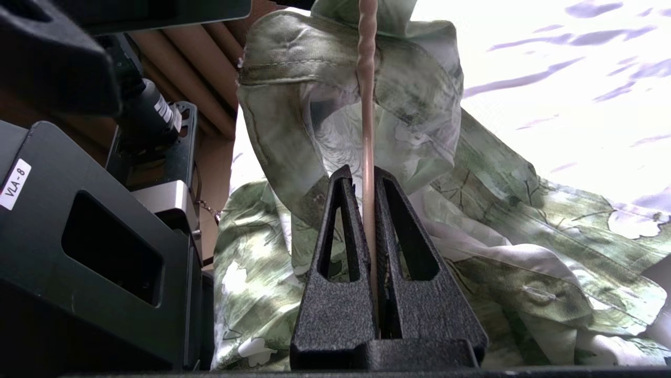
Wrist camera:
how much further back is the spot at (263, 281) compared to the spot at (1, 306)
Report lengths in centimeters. 13.1 cm
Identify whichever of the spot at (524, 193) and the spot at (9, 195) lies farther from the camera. the spot at (524, 193)
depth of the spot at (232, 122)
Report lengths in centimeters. 170.7 cm
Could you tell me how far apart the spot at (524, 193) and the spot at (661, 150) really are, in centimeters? 11.3 cm
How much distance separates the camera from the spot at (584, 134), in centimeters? 30.9 cm
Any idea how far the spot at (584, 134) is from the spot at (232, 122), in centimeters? 161.8 cm
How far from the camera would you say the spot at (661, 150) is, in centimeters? 27.1 cm
